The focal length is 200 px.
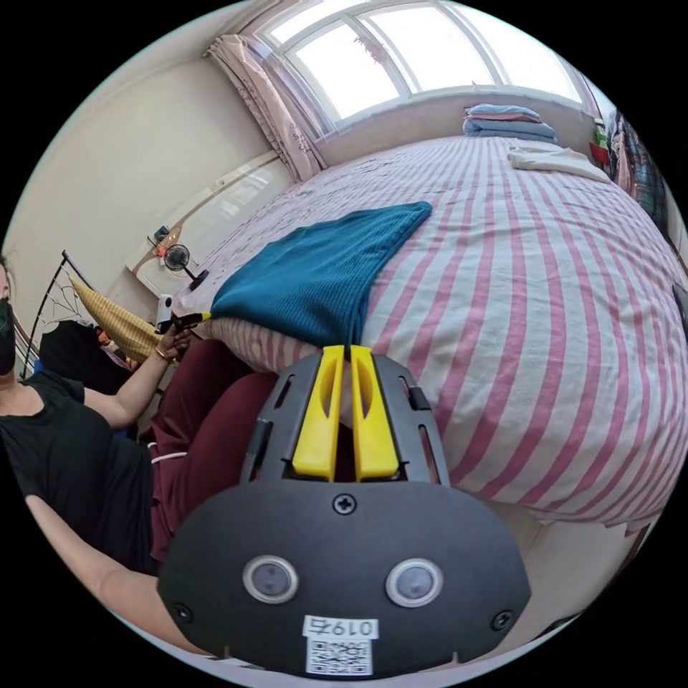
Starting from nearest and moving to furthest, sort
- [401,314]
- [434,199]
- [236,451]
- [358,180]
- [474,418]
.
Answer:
[474,418] → [401,314] → [236,451] → [434,199] → [358,180]

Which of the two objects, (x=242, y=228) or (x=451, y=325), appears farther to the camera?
(x=242, y=228)

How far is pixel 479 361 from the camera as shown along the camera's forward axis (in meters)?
0.152

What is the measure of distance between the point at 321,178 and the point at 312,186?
26.1 cm

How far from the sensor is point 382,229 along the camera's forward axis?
32.3 centimetres

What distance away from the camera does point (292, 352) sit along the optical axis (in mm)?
289

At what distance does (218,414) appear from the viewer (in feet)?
0.926

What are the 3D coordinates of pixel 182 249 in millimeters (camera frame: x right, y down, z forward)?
(-1220, -740, 1084)

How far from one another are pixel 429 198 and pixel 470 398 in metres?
0.467

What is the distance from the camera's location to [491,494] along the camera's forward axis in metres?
0.143

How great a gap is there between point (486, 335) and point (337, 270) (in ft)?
0.748

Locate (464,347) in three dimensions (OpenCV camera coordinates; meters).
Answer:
(0.106, -0.002, 0.164)

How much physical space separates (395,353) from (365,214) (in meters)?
0.400

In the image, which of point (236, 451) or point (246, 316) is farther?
point (246, 316)

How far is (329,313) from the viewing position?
0.250m

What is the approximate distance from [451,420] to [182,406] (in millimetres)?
697

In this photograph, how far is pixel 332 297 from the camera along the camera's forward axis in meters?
0.259

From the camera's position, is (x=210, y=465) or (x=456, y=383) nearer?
(x=456, y=383)

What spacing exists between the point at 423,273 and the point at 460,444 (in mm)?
202

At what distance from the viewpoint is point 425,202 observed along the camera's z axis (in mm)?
339

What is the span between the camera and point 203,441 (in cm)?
26.2

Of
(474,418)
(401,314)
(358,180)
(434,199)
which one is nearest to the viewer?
(474,418)

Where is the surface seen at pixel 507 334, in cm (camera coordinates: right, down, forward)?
(14.3, -1.4, 14.6)
